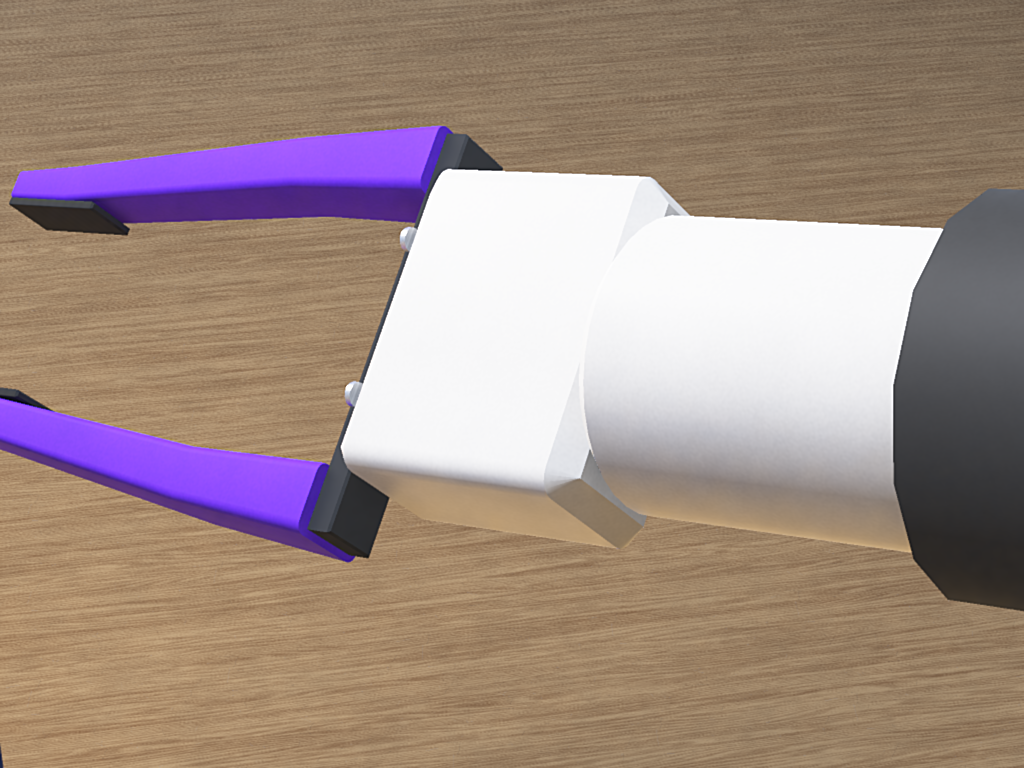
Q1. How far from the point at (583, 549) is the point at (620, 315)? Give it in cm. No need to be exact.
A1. 197

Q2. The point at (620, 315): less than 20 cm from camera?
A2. no

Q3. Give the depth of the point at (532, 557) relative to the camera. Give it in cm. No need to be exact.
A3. 236

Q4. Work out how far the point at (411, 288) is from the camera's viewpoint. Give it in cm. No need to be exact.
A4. 46

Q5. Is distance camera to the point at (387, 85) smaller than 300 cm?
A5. no

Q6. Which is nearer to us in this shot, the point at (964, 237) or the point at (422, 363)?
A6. point at (964, 237)

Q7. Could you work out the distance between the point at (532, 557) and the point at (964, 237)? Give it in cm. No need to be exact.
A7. 199

